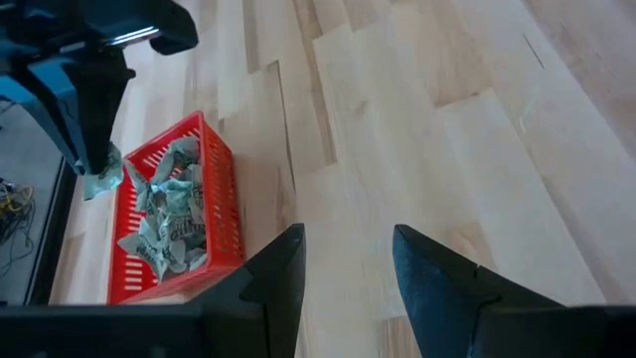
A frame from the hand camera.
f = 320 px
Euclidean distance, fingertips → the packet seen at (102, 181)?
About 19.6 cm
